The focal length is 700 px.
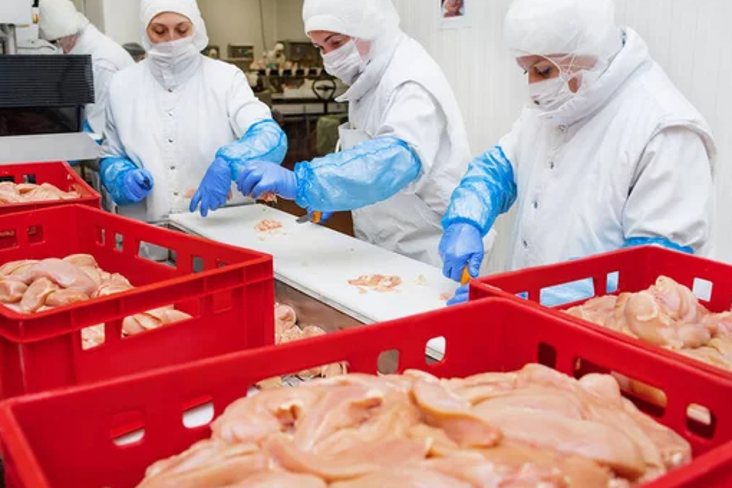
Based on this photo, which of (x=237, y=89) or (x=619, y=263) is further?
(x=237, y=89)

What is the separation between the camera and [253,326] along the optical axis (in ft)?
4.89

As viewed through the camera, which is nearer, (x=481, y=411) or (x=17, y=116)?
(x=481, y=411)

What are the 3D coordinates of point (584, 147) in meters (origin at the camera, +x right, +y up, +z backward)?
(0.69, 0.30, -2.22)

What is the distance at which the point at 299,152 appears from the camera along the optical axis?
1180 centimetres

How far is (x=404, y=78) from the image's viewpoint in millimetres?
2854

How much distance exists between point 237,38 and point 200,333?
15.5 m

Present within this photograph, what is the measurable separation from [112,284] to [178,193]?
187 centimetres

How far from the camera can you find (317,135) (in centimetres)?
1069

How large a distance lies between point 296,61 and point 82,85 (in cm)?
1184

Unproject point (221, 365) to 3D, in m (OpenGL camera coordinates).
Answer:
(-0.19, -0.16, -0.92)

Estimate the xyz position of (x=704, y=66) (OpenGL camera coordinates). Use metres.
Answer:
(1.40, 0.74, -2.95)

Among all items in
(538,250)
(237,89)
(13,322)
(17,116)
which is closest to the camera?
(13,322)

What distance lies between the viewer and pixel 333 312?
2157 mm

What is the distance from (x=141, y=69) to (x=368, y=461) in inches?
131

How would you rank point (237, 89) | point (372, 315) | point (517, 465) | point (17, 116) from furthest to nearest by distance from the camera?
point (237, 89) → point (17, 116) → point (372, 315) → point (517, 465)

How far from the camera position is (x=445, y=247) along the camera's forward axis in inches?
87.7

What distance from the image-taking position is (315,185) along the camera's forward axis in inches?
104

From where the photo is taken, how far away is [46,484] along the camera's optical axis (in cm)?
66

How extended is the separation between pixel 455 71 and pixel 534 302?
3.04 m

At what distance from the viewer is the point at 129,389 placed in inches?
33.7

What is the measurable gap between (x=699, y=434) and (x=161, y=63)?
314cm

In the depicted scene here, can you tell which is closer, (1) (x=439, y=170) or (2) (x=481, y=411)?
(2) (x=481, y=411)
